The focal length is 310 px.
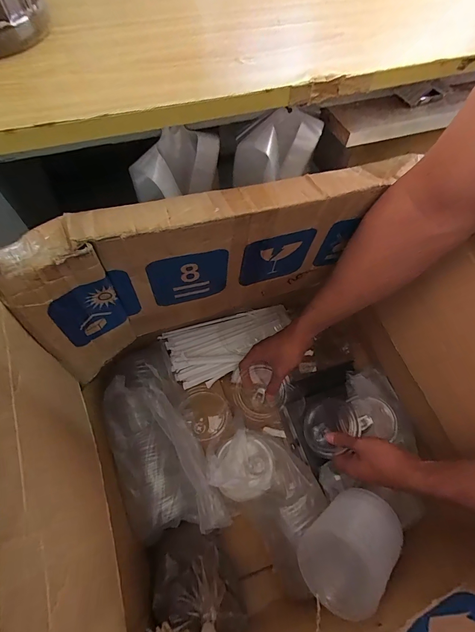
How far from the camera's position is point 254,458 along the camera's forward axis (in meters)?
0.520

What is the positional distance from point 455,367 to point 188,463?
0.415 metres

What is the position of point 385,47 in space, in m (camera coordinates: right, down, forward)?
(0.319, -0.578, 0.677)

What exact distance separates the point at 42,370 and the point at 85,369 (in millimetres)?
89

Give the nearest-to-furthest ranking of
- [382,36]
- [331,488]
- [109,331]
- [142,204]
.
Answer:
[142,204], [109,331], [331,488], [382,36]

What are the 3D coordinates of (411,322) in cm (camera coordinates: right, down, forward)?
(25.8, 1.0, 46.6)

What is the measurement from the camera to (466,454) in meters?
0.394

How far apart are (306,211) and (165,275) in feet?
0.530

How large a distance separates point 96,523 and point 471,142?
0.441 metres

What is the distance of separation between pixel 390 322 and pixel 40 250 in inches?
18.00

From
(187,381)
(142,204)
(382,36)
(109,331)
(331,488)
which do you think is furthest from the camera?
(382,36)

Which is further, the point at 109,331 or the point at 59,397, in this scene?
the point at 109,331

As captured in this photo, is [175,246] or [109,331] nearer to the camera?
[175,246]

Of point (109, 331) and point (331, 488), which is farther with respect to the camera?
point (331, 488)

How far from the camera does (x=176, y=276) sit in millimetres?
347

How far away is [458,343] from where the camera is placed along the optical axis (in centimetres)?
43.6

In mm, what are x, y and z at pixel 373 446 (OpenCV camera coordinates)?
(190, 181, 437)

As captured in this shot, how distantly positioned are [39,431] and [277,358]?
33.4cm

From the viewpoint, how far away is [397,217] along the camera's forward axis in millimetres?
302

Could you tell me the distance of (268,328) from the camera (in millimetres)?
620

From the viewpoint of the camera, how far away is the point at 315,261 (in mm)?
429

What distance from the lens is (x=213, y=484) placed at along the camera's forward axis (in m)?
0.486

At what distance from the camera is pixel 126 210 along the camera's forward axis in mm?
285
